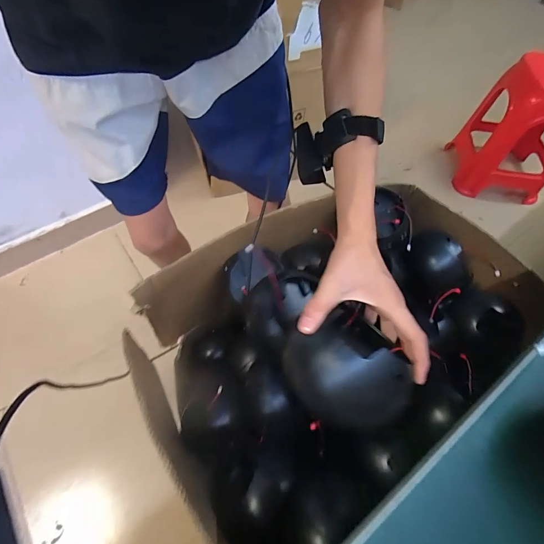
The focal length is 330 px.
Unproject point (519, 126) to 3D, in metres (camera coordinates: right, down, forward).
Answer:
(0.913, -0.536, 1.189)

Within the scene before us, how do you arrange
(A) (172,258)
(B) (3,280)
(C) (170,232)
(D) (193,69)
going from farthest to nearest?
(B) (3,280) → (A) (172,258) → (C) (170,232) → (D) (193,69)

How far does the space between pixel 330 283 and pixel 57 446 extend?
92.7 centimetres

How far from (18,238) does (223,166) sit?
84.8cm

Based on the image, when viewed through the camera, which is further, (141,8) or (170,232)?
(170,232)

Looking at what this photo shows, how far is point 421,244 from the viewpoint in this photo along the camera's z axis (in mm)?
619

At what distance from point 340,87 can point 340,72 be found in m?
0.016

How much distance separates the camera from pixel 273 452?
467 mm

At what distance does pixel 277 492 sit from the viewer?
0.427 metres

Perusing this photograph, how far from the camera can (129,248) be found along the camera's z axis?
46.90 inches

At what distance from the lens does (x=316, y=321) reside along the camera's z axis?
30.0cm

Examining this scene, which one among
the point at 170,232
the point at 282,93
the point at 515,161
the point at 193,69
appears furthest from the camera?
the point at 515,161

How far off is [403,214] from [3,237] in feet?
3.791

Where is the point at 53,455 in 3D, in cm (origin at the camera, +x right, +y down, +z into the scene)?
(-55.2, 46.3, 84.2)

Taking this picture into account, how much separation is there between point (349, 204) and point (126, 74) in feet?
1.126

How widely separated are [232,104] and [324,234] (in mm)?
279

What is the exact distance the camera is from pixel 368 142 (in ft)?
1.126

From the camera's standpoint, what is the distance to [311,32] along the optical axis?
903 mm

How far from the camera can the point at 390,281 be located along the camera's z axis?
0.334 meters

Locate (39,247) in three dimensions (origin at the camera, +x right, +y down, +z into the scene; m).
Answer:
(-0.775, -0.083, 1.096)

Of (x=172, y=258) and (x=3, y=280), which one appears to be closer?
(x=172, y=258)

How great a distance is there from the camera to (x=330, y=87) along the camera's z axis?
1.179 feet

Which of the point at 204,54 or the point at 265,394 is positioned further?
the point at 265,394
